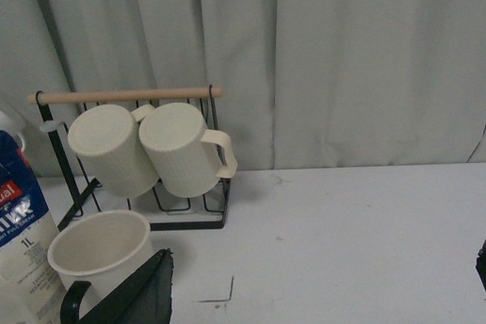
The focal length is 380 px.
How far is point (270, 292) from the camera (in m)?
0.416
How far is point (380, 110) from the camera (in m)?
0.569
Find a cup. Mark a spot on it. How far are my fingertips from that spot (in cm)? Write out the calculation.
Where the fingertips would meet: at (309, 251), depth ≈ 10.0 cm
Cup: at (178, 141), depth ≈ 41.4 cm
Forward = object depth − fingertip depth = 41.4 − 10.0 = 31.4 cm
Right of the fingertips ≈ -12.0 cm
Down from the fingertips ≈ -5.1 cm
Distance = √(forward² + right² + down²) = √(31.4² + (-12.0)² + (-5.1)²) = 34.0 cm
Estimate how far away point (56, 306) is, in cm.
38.2
